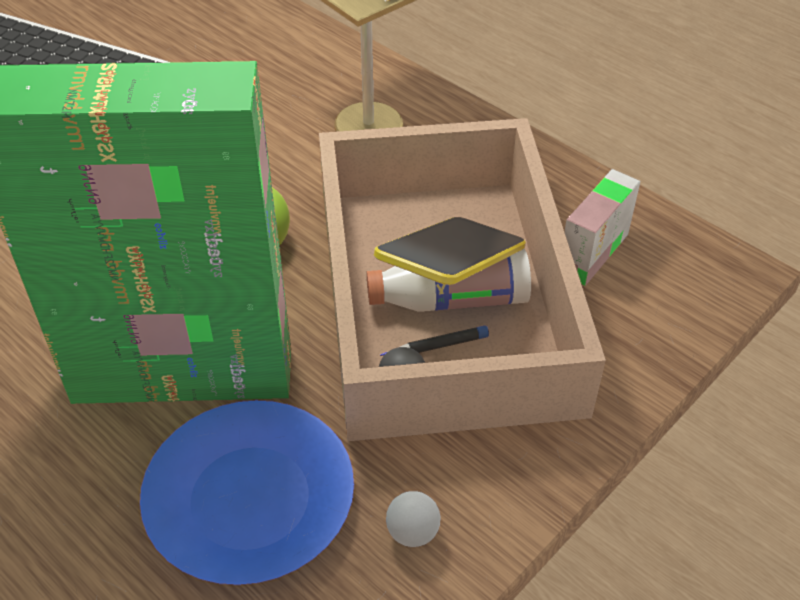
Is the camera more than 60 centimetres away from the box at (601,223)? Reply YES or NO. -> YES
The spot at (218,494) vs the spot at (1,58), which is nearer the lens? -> the spot at (218,494)
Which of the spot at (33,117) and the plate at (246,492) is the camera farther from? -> the plate at (246,492)
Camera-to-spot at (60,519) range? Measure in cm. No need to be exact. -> 77 centimetres
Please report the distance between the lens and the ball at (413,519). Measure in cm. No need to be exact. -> 73 centimetres
